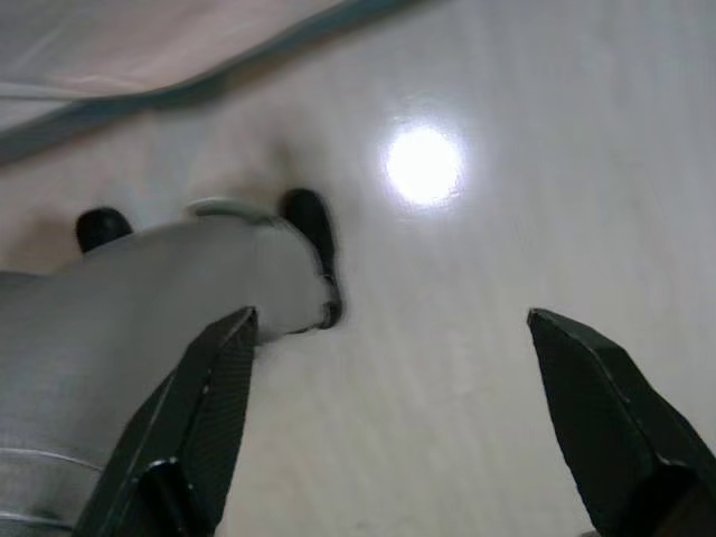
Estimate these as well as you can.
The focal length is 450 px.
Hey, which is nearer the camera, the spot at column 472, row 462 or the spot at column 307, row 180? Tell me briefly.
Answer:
Looks like the spot at column 307, row 180.
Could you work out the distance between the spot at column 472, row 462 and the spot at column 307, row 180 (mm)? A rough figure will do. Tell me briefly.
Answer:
Roughly 493 millimetres in a straight line.
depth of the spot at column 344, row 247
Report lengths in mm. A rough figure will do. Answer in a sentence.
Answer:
I'd estimate 620 millimetres.
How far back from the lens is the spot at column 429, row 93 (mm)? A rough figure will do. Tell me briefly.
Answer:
Estimated at 573 millimetres.
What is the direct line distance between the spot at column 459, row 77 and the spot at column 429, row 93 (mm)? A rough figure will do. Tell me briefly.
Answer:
Just about 42 millimetres.
